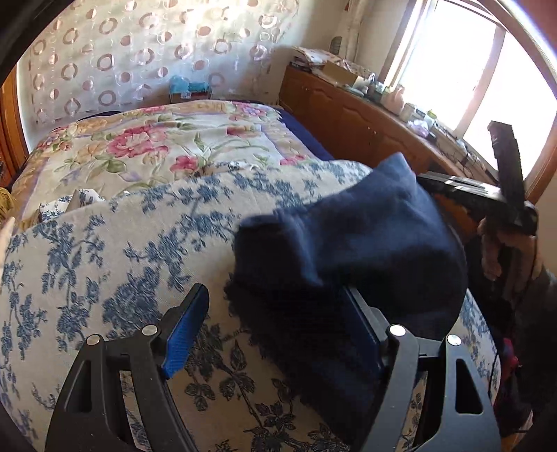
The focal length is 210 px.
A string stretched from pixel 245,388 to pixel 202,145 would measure 76.5 centimeters.
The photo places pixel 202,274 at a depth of 14.5 centimeters.
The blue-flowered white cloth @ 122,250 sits 13.4 centimeters from the camera.
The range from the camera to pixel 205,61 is 117.2 centimeters.
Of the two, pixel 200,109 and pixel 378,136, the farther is pixel 378,136.
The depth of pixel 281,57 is 135.6 centimeters.
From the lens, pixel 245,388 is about 10.6 centimeters away.
